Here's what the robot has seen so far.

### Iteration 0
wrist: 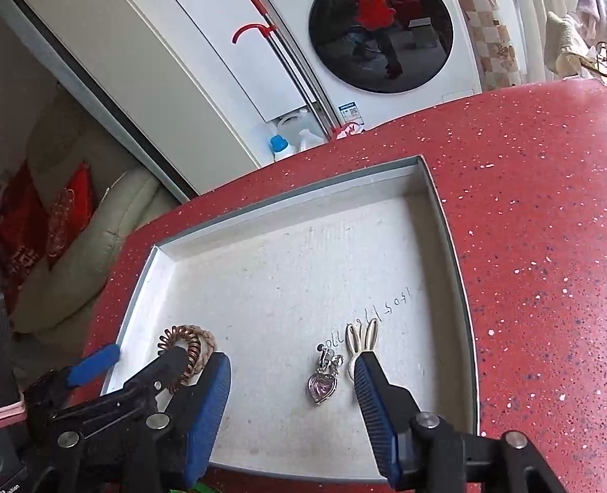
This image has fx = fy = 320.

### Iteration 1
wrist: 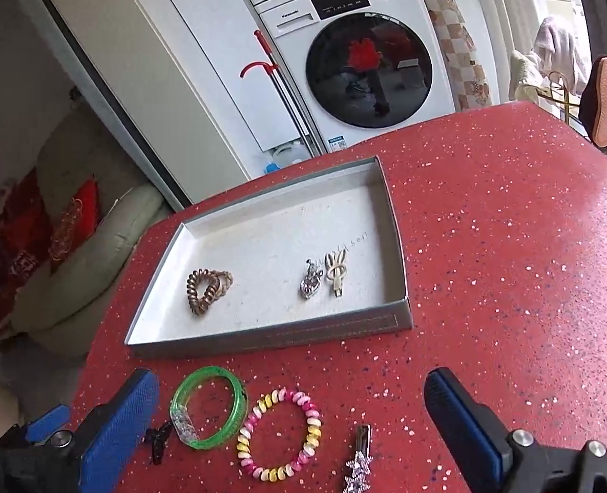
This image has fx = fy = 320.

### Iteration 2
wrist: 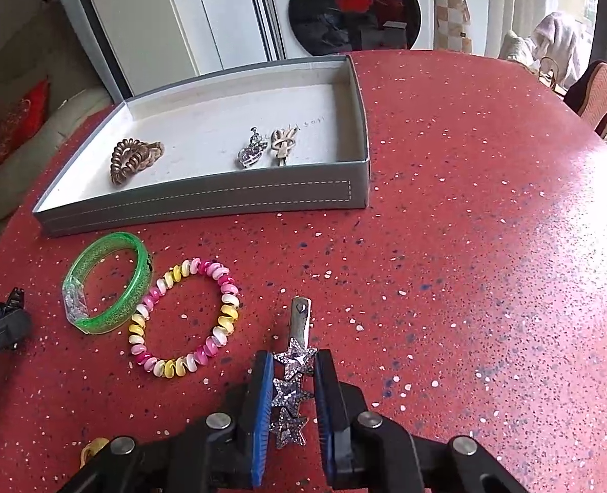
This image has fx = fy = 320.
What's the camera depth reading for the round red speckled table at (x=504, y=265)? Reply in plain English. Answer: Maybe 154 millimeters.
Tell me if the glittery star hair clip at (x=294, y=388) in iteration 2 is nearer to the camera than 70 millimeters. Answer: No
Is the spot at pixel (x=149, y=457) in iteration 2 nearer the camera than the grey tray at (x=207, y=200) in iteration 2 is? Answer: Yes
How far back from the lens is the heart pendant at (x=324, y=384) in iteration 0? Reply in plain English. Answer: Somewhere near 172 millimeters.
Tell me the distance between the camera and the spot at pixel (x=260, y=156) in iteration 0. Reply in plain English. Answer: It's about 1040 millimeters away.
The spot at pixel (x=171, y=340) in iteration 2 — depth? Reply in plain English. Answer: Close to 154 millimeters.
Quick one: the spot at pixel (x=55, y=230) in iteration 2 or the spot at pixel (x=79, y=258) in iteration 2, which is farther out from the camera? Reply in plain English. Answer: The farther one is the spot at pixel (x=55, y=230) in iteration 2.
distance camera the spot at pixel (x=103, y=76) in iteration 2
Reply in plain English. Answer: 849 millimeters from the camera.
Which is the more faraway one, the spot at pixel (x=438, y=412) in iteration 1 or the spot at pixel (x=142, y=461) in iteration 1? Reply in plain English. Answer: Probably the spot at pixel (x=142, y=461) in iteration 1.
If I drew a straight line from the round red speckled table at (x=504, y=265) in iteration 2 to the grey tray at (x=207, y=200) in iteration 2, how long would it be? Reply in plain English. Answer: It comes to 185 millimeters.
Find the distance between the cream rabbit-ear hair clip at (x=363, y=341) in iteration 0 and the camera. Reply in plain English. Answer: Around 180 millimeters.
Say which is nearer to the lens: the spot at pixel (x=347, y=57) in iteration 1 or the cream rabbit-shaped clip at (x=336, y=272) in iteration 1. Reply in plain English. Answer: Looks like the cream rabbit-shaped clip at (x=336, y=272) in iteration 1.
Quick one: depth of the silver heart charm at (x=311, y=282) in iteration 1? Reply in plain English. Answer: I'd say 282 millimeters.
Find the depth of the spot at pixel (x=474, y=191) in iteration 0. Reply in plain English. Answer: The spot at pixel (x=474, y=191) in iteration 0 sits about 219 millimeters away.
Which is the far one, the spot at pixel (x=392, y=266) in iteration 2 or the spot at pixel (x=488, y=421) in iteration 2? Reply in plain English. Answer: Looks like the spot at pixel (x=392, y=266) in iteration 2.
